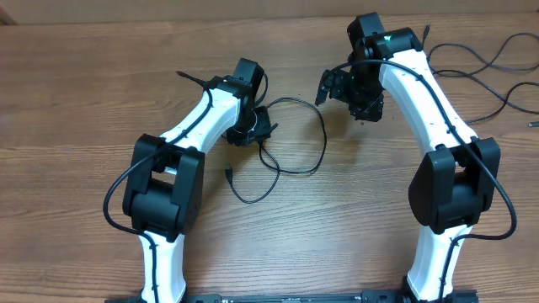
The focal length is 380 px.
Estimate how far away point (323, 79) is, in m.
0.789
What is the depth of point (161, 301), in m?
0.649
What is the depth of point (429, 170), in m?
0.487
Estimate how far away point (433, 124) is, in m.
0.512
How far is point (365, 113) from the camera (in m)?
0.781
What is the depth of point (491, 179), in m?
0.498
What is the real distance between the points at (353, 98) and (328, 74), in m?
0.080
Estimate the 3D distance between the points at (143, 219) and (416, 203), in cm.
38.4
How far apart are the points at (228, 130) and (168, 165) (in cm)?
32.5
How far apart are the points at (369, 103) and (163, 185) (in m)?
0.445
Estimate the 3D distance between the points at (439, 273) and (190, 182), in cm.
41.9
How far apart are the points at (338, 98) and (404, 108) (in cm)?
20.6
